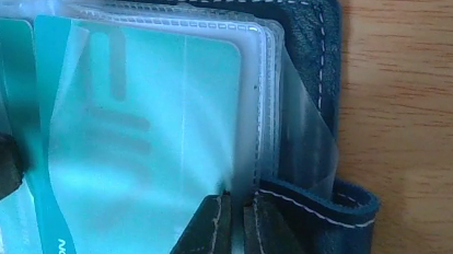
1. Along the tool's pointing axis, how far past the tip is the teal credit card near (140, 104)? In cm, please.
1.3 cm
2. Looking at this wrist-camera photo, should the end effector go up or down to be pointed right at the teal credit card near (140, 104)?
up
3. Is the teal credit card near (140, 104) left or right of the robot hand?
left
